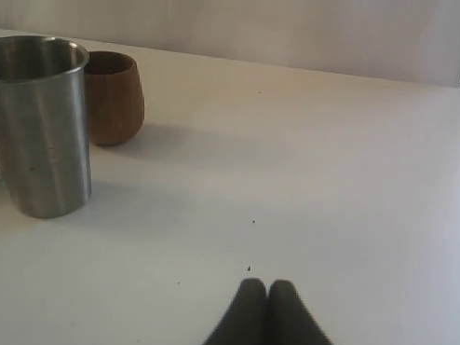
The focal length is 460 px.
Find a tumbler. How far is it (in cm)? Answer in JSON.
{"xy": [33, 121], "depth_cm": 30.6}
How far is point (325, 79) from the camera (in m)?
0.668
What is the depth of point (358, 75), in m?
0.695
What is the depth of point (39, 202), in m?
0.352
